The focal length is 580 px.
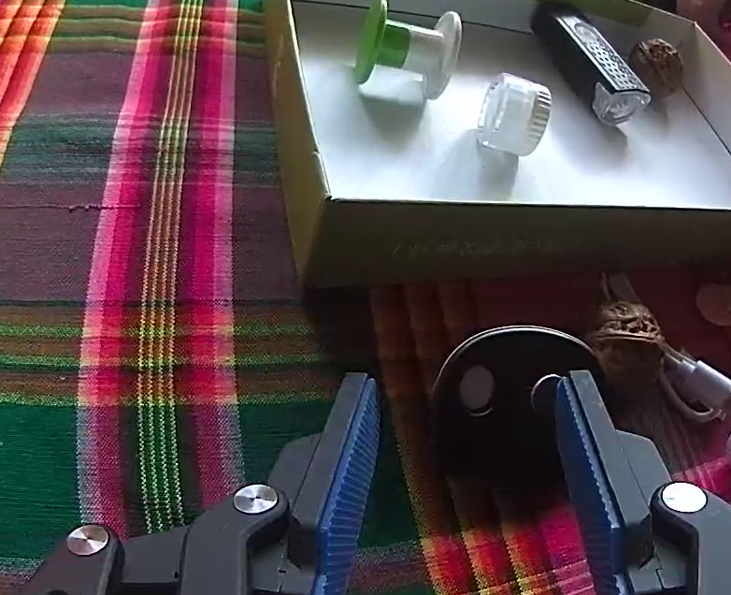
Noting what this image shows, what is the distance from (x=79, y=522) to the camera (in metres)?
0.11

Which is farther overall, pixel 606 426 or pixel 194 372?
pixel 194 372

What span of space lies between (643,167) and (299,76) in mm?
161

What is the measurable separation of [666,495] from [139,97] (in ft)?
0.61

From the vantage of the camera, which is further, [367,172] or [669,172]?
[669,172]

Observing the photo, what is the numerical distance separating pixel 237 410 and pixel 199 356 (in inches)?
0.64

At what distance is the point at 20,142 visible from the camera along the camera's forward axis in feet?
0.51

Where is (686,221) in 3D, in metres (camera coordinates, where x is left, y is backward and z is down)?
(-0.102, -0.163, -0.023)

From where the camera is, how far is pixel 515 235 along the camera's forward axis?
14.8cm

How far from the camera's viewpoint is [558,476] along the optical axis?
0.439 feet

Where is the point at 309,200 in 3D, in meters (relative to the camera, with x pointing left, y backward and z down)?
(0.013, -0.134, -0.022)

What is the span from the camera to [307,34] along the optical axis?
0.697ft

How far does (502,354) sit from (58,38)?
19.4 cm

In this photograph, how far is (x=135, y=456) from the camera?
12.0cm

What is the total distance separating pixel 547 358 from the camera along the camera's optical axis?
0.429 ft

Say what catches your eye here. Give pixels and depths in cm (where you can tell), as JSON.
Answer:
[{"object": "green-white spool", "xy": [396, 48], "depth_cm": 18.6}, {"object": "open box", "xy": [560, 219], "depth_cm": 14.7}, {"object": "black round disc", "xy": [504, 429], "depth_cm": 12.7}, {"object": "brown ball", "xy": [658, 60], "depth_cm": 24.3}, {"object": "clear jar", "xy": [513, 116]}]

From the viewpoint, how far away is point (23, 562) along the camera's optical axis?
100mm

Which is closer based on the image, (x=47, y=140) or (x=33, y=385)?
(x=33, y=385)
